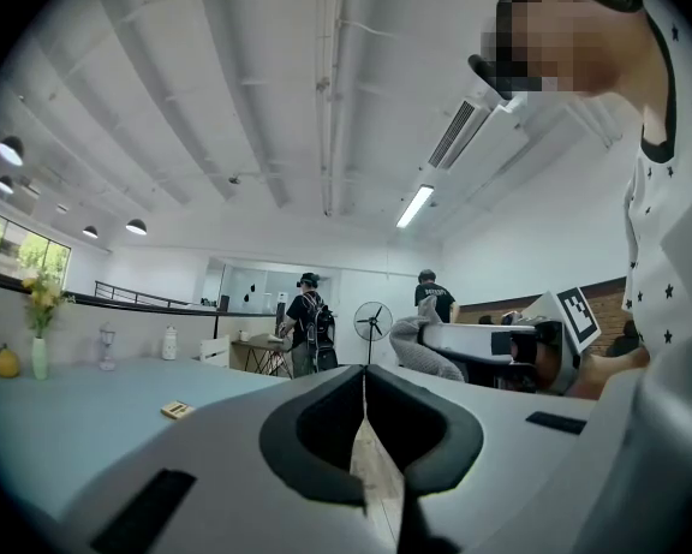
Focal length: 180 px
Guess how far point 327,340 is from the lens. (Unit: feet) 5.7
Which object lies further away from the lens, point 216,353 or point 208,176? point 208,176
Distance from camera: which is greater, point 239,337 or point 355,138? point 355,138
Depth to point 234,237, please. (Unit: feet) 13.2
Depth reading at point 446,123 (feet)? 5.5
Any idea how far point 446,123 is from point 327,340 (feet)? 9.8
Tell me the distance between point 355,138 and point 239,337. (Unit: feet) 9.6
